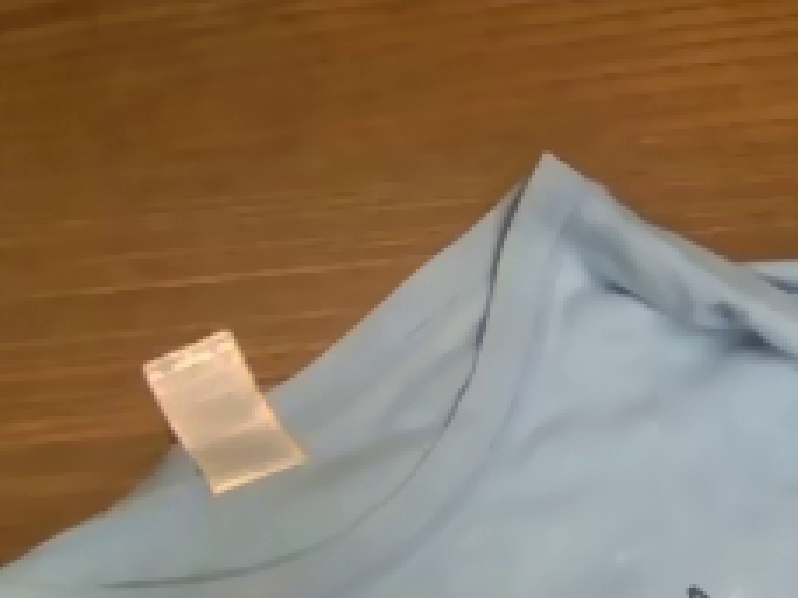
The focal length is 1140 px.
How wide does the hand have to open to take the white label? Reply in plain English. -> A gripper closing on the white label needs an opening of about 0.026 meters.
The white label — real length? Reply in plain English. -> End to end, the white label spans about 0.045 meters.
